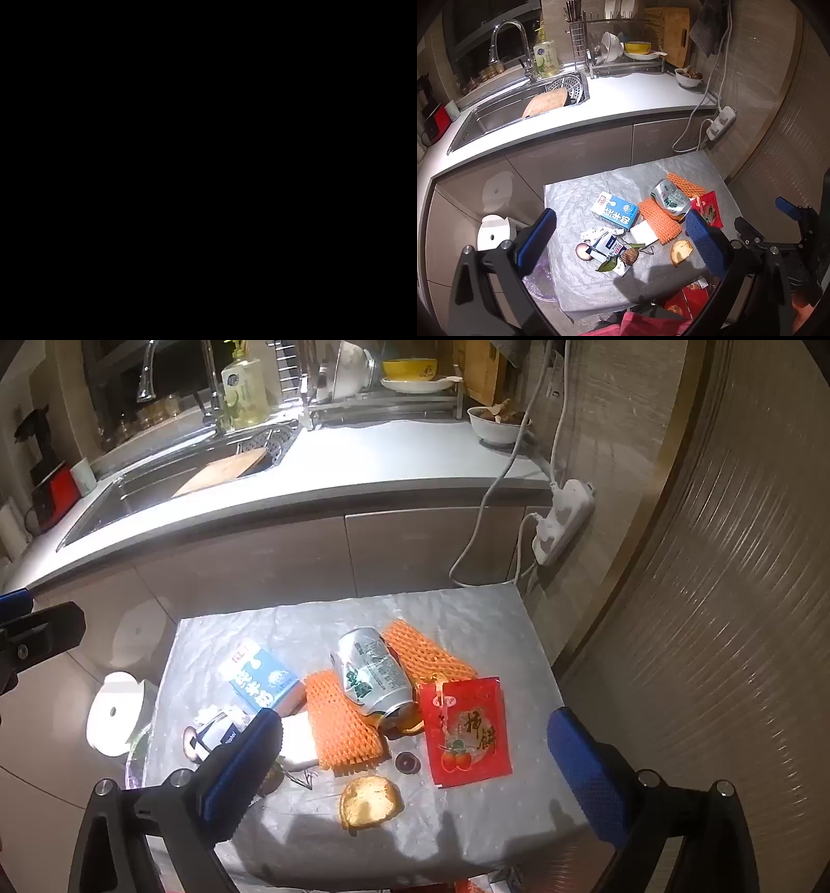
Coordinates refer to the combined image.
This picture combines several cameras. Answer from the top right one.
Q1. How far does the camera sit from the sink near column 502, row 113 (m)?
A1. 0.708 m.

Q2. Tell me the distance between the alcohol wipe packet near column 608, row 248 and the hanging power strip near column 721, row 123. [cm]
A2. 54.6 cm.

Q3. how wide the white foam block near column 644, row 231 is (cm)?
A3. 5.0 cm.

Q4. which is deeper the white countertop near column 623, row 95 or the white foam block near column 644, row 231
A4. The white countertop.

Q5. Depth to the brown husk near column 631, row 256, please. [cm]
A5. 32.7 cm.

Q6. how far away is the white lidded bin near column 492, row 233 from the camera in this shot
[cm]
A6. 61.2 cm.

